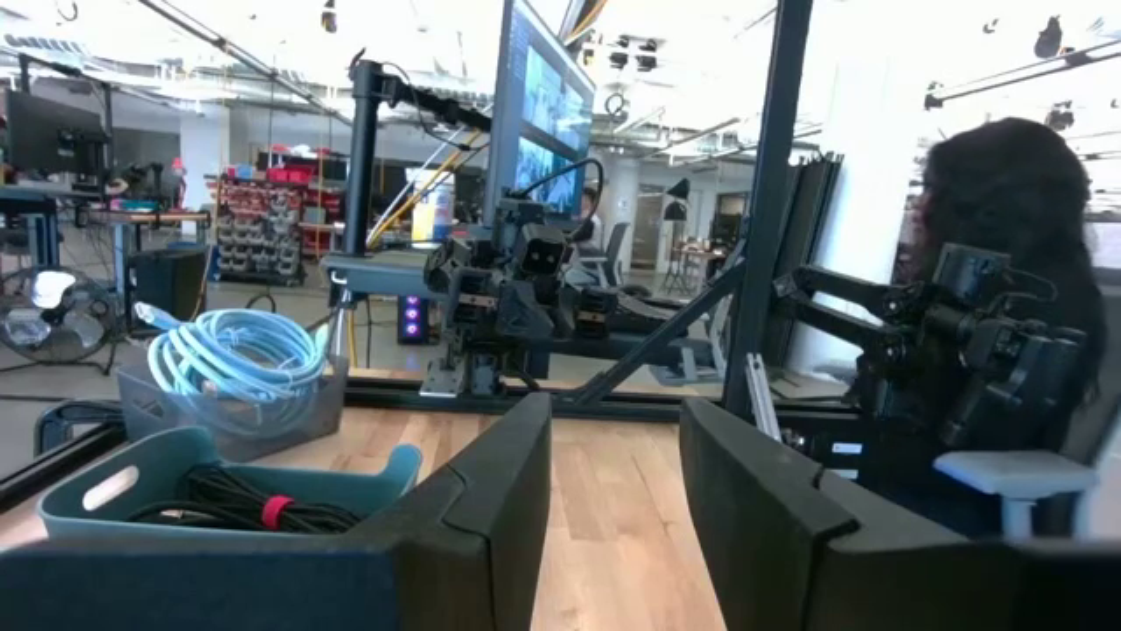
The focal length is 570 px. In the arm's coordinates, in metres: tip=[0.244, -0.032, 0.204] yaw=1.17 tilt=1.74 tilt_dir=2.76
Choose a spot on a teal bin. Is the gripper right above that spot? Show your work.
Teal bin: at (88, 507)
Spot straight below the gripper: below the image
Error right in the image ≈ -0.293 m
Error up in the image ≈ 0.219 m
Image right, in the arm's axes = (cos(yaw), sin(yaw)) = (cos(1.17), sin(1.17)) = (0.390, 0.921)
Image up, in the arm's axes = (-sin(yaw), cos(yaw)) = (-0.921, 0.390)
Move = error right × image right + error up × image up = -0.293 × (0.390, 0.921) + 0.219 × (-0.921, 0.390) = (-0.316, -0.184) m
New position = tip + move = (0.244, -0.032) + (-0.316, -0.184) = (-0.072, -0.216) m
Length of the move = √((-0.316)² + (-0.184)²) = 0.366 m
Lined up (within 0.02 m)? 0.366 ≥ 0.02, so no
